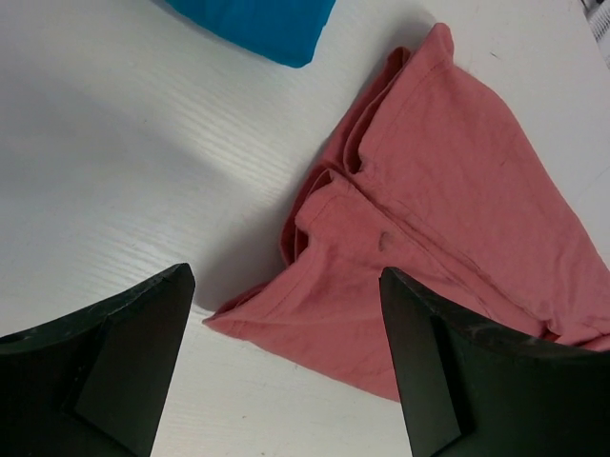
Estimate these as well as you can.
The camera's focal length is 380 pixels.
### Pixel <130, 409> and pixel <370, 230>: which of them is farther from the lens?
pixel <370, 230>

### I need the actual distance from pixel <130, 409> to pixel <370, 230>, not the on-screen one.
20 centimeters

### Which is the more faraway one, pixel <41, 441> or pixel <217, 430>?
pixel <217, 430>

### Can you tell how far pixel <432, 303> is from the camera?
10 centimeters

